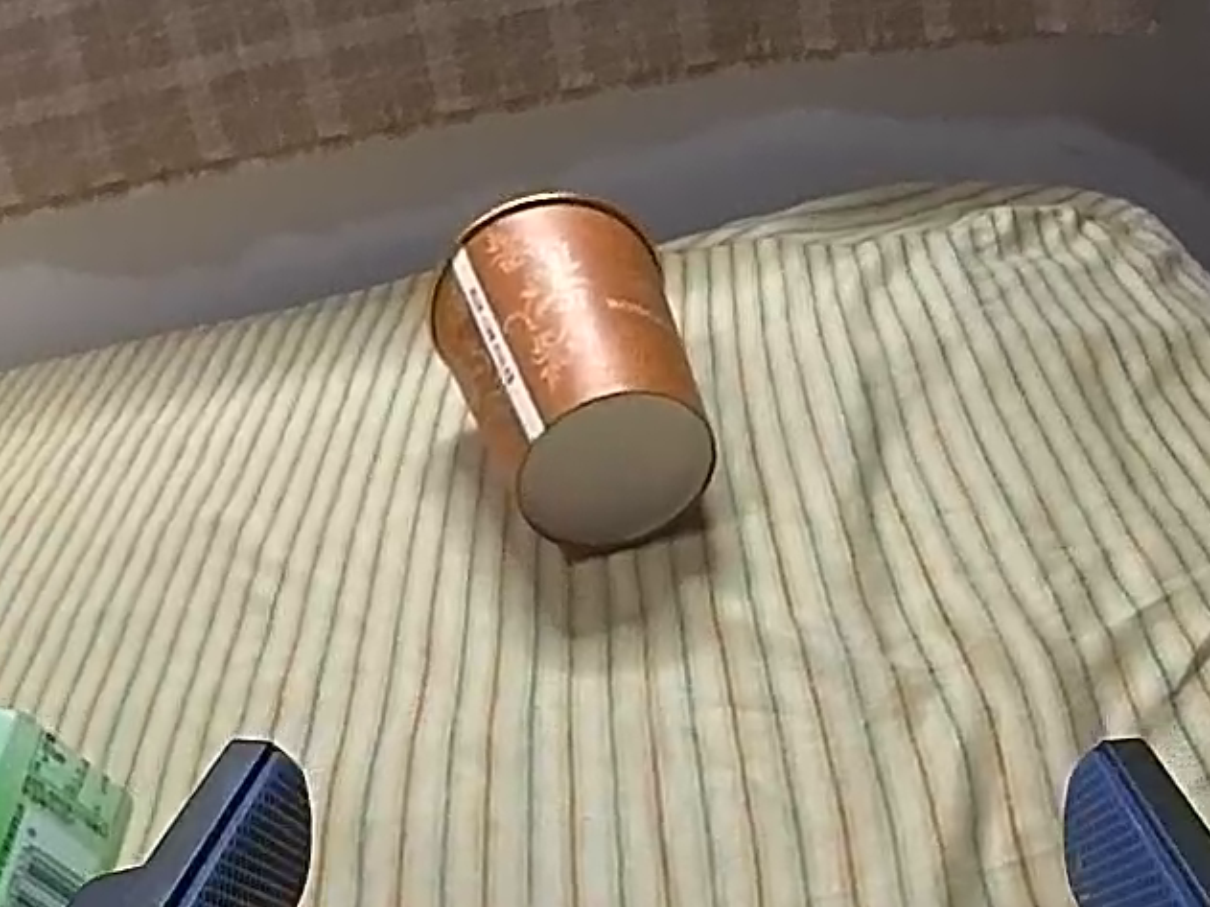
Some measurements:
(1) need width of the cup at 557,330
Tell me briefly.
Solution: Measured across, the cup at 557,330 comes to 5.7 cm.
